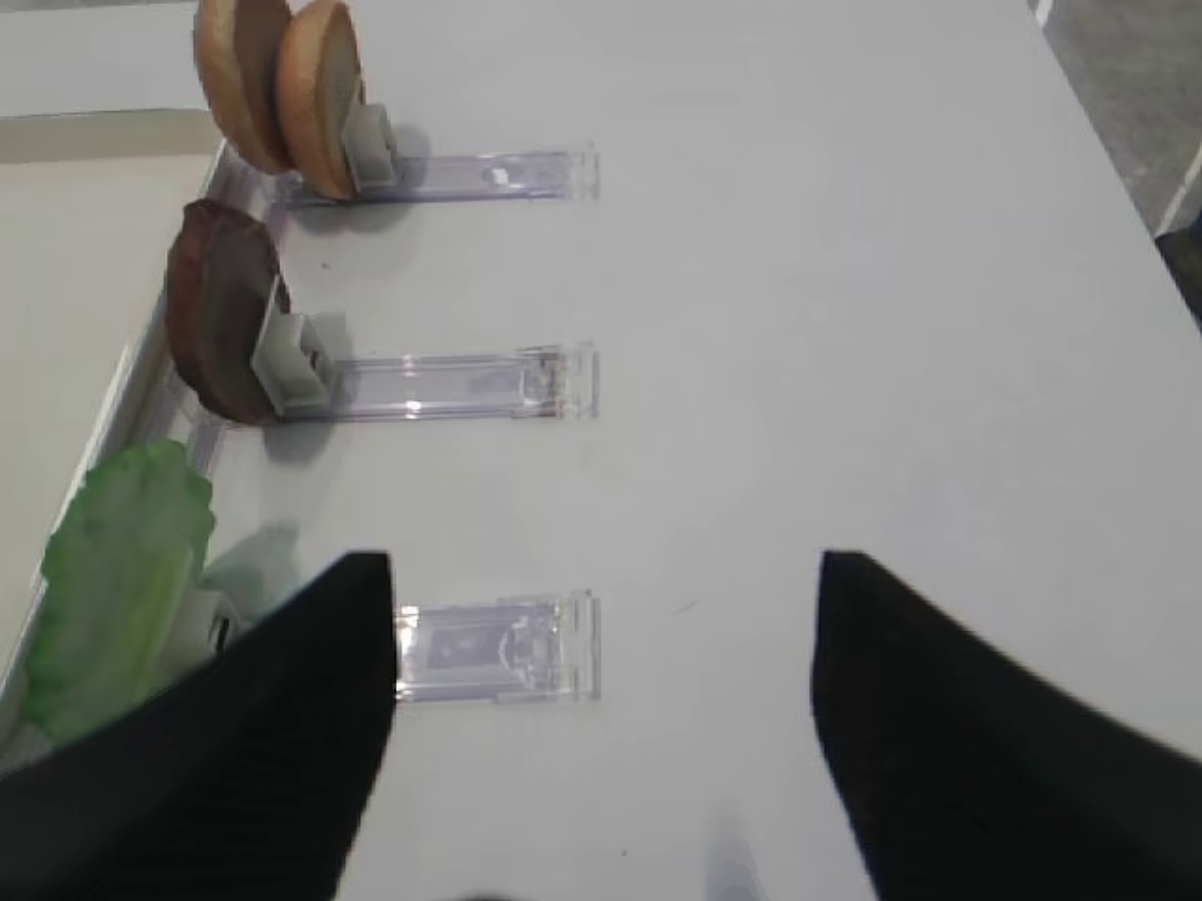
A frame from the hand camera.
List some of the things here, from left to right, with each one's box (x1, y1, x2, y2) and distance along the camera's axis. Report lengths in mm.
- green toy lettuce: [24, 441, 216, 743], 280 mm
- toy burger bun: [165, 199, 280, 424], 357 mm
- toy burger bun: [193, 0, 293, 175], 410 mm
- toy burger bun: [276, 0, 362, 199], 428 mm
- clear plastic rail: [276, 145, 599, 208], 502 mm
- clear plastic rail: [284, 345, 599, 422], 416 mm
- clear plastic rail: [396, 591, 601, 702], 339 mm

